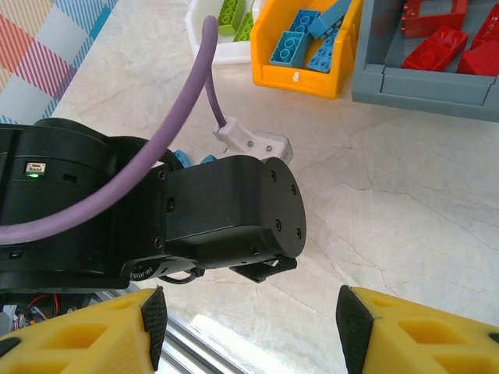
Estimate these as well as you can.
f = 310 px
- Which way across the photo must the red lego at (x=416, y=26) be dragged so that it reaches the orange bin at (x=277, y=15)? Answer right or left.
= left
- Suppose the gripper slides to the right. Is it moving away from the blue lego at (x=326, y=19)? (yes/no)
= No.
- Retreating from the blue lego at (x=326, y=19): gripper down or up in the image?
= down
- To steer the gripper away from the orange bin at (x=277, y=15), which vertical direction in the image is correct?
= down
